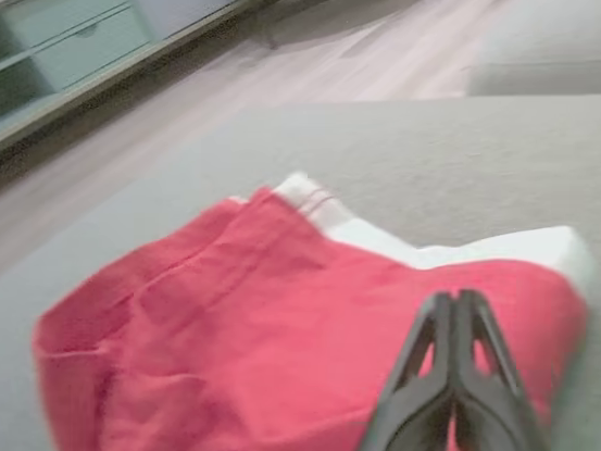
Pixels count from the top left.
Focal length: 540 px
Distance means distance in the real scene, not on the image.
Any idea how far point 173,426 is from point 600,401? 0.137 m
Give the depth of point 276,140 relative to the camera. 0.492 m
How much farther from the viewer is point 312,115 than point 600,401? 0.358 m
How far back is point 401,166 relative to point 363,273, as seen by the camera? 0.149 m
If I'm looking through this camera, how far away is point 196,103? 2.115 m
